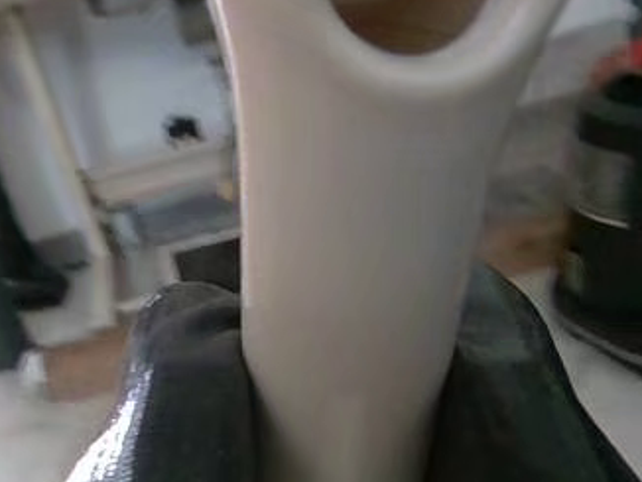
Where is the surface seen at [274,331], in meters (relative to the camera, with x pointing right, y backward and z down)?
(-0.004, -0.072, 0.008)

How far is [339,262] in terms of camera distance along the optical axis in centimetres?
6.6

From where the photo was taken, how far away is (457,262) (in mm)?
71

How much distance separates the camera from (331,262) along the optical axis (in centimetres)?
6.6

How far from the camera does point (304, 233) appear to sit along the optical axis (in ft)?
0.21

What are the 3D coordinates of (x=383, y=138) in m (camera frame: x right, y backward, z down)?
(0.005, -0.062, -0.008)

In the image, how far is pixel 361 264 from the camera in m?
0.07

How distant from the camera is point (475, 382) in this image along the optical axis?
0.251 ft

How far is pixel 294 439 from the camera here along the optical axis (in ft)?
0.25

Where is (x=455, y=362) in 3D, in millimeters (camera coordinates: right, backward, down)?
(13, -81, 12)

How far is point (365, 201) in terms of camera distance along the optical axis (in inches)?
2.49

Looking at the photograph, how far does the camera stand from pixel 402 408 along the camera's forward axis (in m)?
0.07
